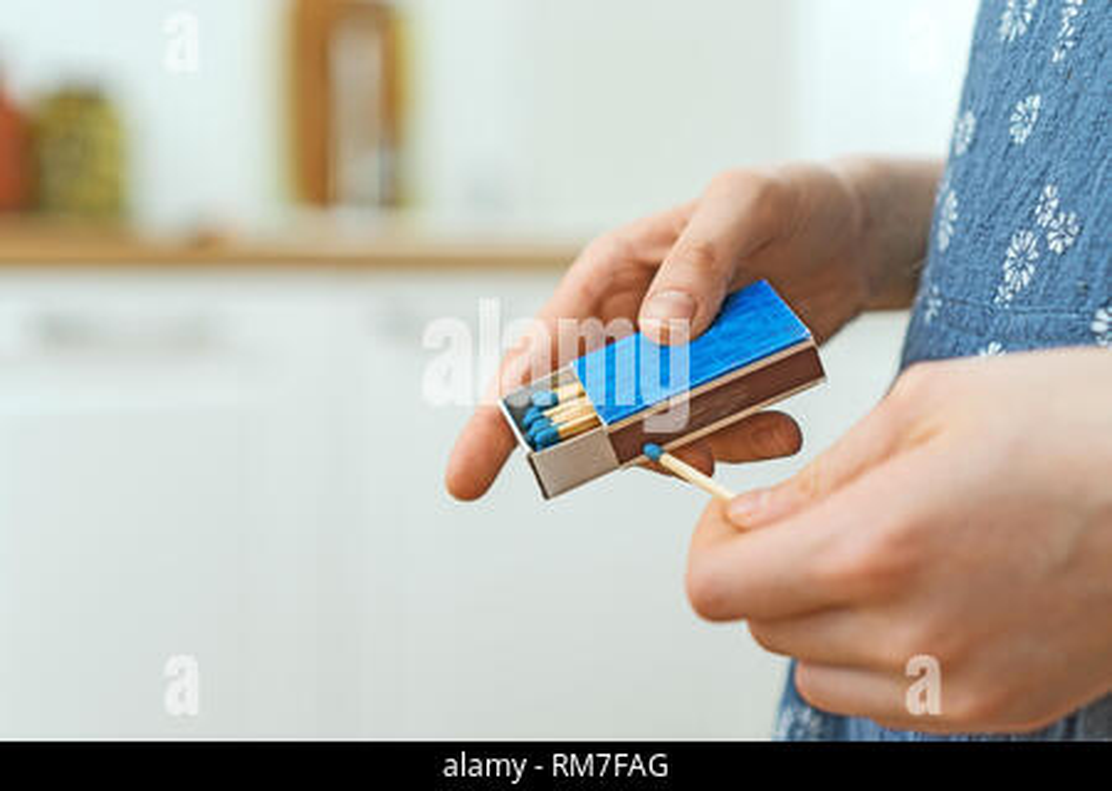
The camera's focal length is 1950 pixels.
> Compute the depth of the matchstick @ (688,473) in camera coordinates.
16.6 in
